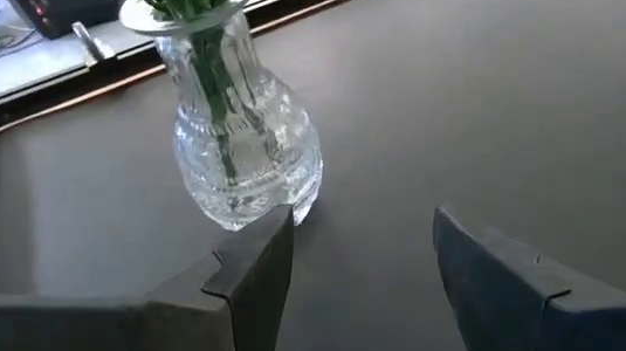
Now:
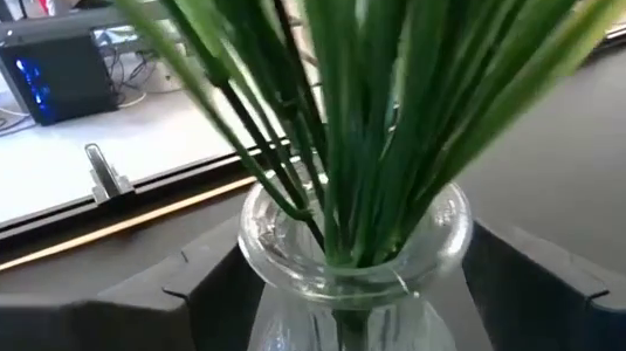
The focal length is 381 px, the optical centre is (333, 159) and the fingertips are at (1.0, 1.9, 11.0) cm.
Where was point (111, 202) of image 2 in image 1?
[98, 66]
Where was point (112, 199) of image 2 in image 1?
[99, 63]
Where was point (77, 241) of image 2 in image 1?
[79, 99]
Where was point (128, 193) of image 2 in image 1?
[110, 58]
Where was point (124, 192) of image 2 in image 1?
[107, 57]
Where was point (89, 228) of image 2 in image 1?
[86, 89]
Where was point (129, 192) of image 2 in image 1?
[111, 57]
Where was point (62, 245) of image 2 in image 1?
[68, 102]
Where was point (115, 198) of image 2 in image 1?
[100, 62]
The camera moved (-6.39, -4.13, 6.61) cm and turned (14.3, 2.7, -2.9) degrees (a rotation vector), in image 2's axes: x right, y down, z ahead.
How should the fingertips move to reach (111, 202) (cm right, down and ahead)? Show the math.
In image 1: (98, 66)
Lens distortion: small
Without the rotation = (98, 66) rotated by (-14.3, -2.7, 2.9) degrees = (83, 149)
Shift in y = 149 - 202 = -53 px
Pixels from centre = 149 - 159 = -10 px
Depth = (focal length × move down - pixels from centre × move ahead) / shift = (381 × (-4.13) - (-10) × 6.61) / (-53) = (-1573.53 - (-66.1)) / (-53) = -1507.43 / (-53) = 28.4 cm
Right of the camera ≈ -16.8 cm
Down from the camera ≈ 3.3 cm
From the fingertips = (right, down, depth) - fingertips = (-16.8, 3.3, 28.4) - (1.0, 1.9, 11.0) = (-17.8, 1.4, 17.4) cm
Is that point where the fingertips would close? no
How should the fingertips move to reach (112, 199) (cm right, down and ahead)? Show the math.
In image 1: (99, 63)
Lens distortion: small
Without the rotation = (99, 63) rotated by (-14.3, -2.7, 2.9) degrees = (85, 147)
Shift in y = 147 - 199 = -52 px
Pixels from centre = 147 - 159 = -12 px
Depth = (focal length × move down - pixels from centre × move ahead) / shift = (381 × (-4.13) - (-12) × 6.61) / (-52) = (-1573.53 - (-79.32)) / (-52) = -1494.21 / (-52) = 28.7 cm
Right of the camera ≈ -16.8 cm
Down from the camera ≈ 3.1 cm
From the fingertips = (right, down, depth) - fingertips = (-16.8, 3.1, 28.7) - (1.0, 1.9, 11.0) = (-17.8, 1.2, 17.7) cm
Is that point where the fingertips would close? no
